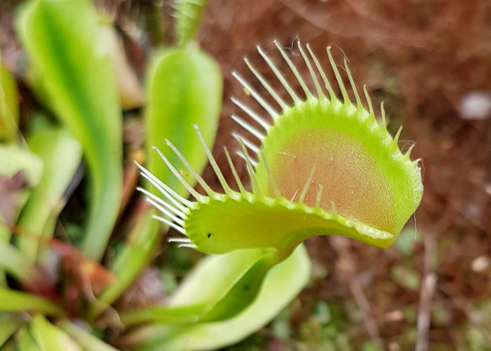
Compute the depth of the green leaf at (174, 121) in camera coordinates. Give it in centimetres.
10.8
